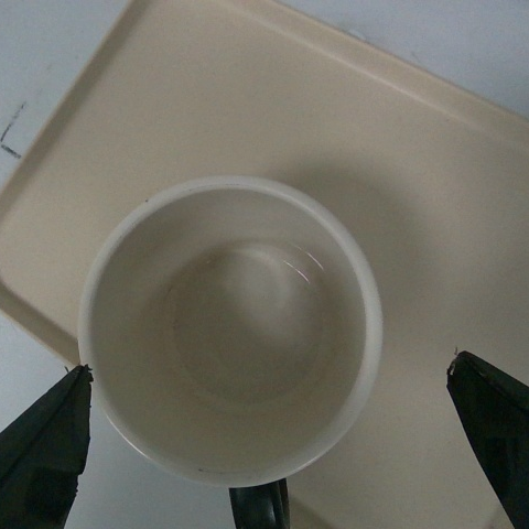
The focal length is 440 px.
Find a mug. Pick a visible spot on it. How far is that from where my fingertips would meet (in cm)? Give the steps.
Where the fingertips would meet: pixel (250, 368), depth ≈ 10.0 cm
Mug: pixel (231, 319), depth ≈ 21.5 cm
Forward = object depth − fingertip depth = 21.5 − 10.0 = 11.5 cm
Right of the fingertips ≈ 0.0 cm
Down from the fingertips ≈ 0.2 cm
Distance = √(forward² + right² + down²) = √(11.5² + 0.0² + 0.2²) = 11.5 cm
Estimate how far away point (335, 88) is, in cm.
22.8
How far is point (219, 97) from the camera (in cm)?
23.8
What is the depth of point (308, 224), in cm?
15.0
